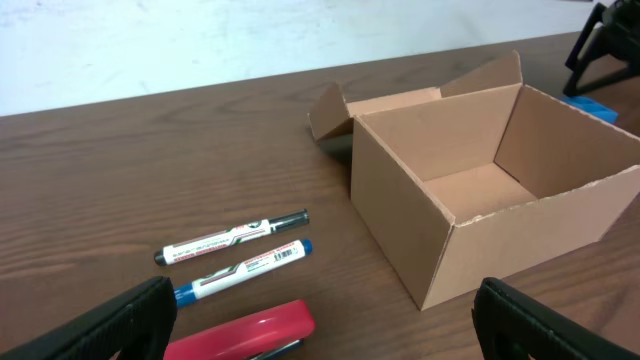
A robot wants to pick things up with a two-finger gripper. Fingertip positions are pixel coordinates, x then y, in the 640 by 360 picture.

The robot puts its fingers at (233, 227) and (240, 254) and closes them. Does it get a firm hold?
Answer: Yes

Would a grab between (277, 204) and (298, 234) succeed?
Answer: No

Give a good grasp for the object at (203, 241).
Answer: [[233, 223], [252, 256]]

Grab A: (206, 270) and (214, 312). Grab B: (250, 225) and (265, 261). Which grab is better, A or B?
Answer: A

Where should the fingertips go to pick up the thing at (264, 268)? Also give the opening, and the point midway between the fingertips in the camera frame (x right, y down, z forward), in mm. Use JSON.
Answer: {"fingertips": [[245, 257], [257, 290]], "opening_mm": 35, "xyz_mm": [-60, 78, 273]}

